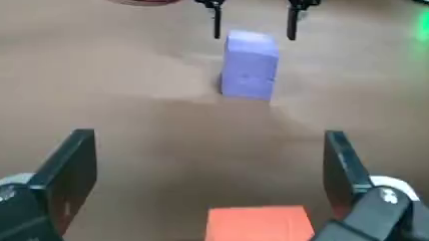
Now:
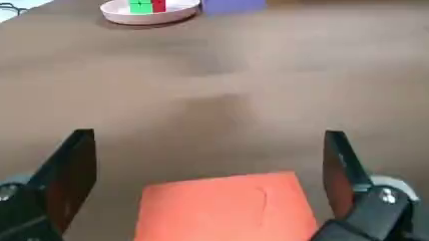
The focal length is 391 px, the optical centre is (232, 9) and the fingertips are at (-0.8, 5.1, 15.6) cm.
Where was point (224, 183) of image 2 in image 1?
[242, 213]
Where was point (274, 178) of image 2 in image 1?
[288, 214]
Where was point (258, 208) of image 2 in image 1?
[274, 236]
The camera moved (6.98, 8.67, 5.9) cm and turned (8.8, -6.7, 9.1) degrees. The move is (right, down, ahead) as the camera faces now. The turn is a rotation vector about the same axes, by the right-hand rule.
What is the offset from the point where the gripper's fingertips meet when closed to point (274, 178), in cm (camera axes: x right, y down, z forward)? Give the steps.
In image 1: (288, 214)
Lens distortion: small
Corrected for the turn = (288, 214) rotated by (-8.8, 6.7, -9.1) degrees = (385, 288)
Disparity in x = 385 - 274 = 111 px
Pixels from centre = 385 - 232 = 153 px
Depth = (focal length * move right - pixels from centre * move ahead) / disparity = (391 * 6.98 - 153 * 5.9) / 111 = (2729.18 - 902.7) / 111 = 1826.48 / 111 = 16.5 cm
Right of the camera = (x - centre x) * depth / focal length = (274 - 232) * 16.5 / 391 = 1.8 cm
Down from the camera = (y - centre y) * depth / focal length = (178 - 9) * 16.5 / 391 = 7.1 cm
Offset = (right, down, depth) - fingertips = (1.8, 7.1, 16.5) - (-0.8, 5.1, 15.6) = (2.6, 2.0, 0.9) cm
Between the fingers? no
